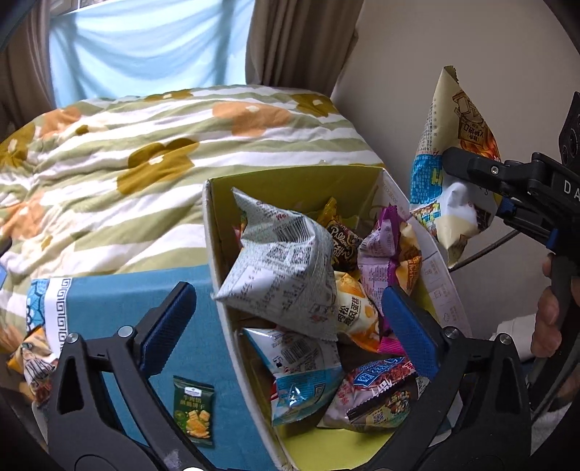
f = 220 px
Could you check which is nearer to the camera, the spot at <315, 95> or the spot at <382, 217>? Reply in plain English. Of the spot at <315, 95> and the spot at <382, 217>, the lower depth value goes to the spot at <382, 217>.
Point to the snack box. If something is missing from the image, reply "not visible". <214, 254>
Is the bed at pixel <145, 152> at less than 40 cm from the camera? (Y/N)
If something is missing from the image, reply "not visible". N
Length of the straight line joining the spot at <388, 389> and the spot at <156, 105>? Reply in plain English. Measured in 3D, the distance from the spot at <388, 389> to the spot at <156, 105> is 103.9 cm.
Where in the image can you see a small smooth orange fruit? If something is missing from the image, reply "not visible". not visible
